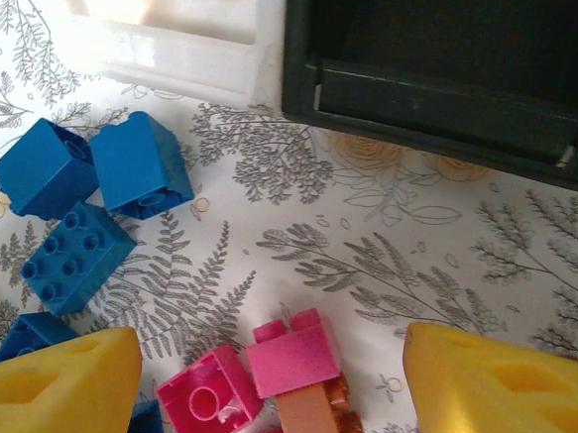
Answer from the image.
Give the two-axis move, ignoring depth, that centers the gripper on the small bright pink plastic brick located at column 210, row 400.

left by 1 inch and down by 3 inches

I'm aiming for the small orange-brown plastic brick located at column 316, row 410: left or right from here?

right

Robot, how far forward along the gripper's axis is the small orange-brown plastic brick located at column 316, row 410 from your fingertips?

1 inch

Point the gripper at the small orange-brown plastic brick located at column 316, row 410: going by the camera picture, up or down?

down

Robot self-check: advance 3.7 inches in gripper direction; still short of the small bright pink plastic brick located at column 210, row 400? (Y/N)

N

